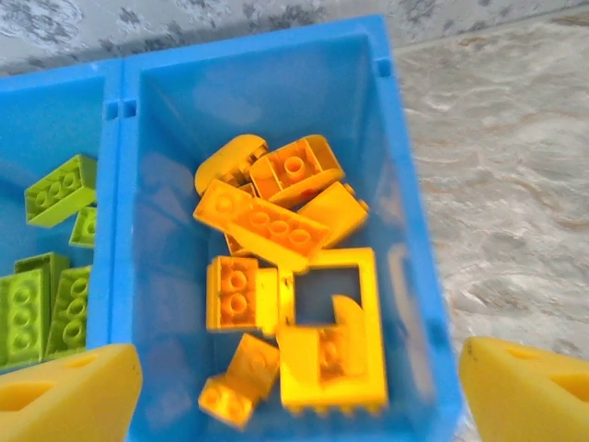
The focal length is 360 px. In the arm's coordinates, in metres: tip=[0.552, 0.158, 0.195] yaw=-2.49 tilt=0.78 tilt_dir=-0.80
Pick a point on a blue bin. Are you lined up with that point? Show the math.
Blue bin: pixel (282, 87)
Where the gripper would land if lowered straight down: (325, 350)
Offset right in the image ≈ -0.018 m
Offset up in the image ≈ 0.157 m
Image right, in the arm's axes = (cos(yaw), sin(yaw)) = (cos(-2.49), sin(-2.49)) = (-0.795, -0.606)
Image up, in the arm's axes = (-sin(yaw), cos(yaw)) = (0.606, -0.795)
Move = offset right * image right + offset up * image up = -0.018 * (-0.795, -0.606) + 0.157 * (0.606, -0.795) = (0.109, -0.114) m
Goal = tip + move = (0.552, 0.158) + (0.109, -0.114) = (0.661, 0.044) m
Length of the move = sqrt(0.109^2 + (-0.114)^2) = 0.158 m
Lined up (within 0.02 m)? 0.158 >= 0.02, so no
